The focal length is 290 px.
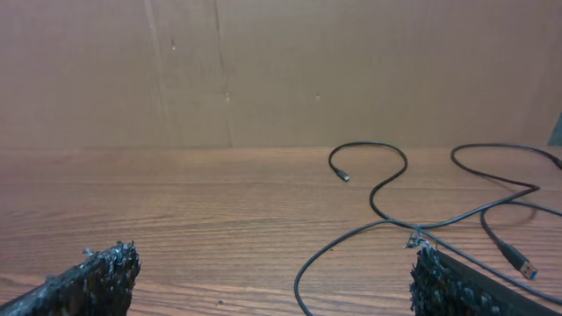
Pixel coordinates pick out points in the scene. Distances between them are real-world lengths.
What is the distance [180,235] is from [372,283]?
250 millimetres

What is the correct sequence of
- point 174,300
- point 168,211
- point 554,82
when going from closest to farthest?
point 174,300
point 168,211
point 554,82

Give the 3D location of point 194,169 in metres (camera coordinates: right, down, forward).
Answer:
(-0.166, 0.026, 0.564)

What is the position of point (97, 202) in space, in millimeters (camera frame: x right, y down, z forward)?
(-301, 76, 471)

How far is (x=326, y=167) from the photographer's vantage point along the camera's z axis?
54.2cm

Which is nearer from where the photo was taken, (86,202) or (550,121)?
(86,202)

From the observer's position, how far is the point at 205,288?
30.7 centimetres

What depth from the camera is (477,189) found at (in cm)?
44.7

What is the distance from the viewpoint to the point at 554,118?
553 millimetres

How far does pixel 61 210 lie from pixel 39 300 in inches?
19.77

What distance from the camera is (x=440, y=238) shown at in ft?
1.165

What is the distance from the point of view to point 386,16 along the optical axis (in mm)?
512

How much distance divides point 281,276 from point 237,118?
0.390 m

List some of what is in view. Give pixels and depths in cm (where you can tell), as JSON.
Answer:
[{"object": "brown wall", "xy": [262, 71], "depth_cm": 57.8}, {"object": "cables", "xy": [373, 204]}]

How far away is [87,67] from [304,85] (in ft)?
1.543

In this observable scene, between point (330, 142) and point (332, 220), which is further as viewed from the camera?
point (330, 142)

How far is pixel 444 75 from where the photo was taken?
54.3 centimetres

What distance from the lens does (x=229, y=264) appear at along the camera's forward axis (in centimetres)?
33.5
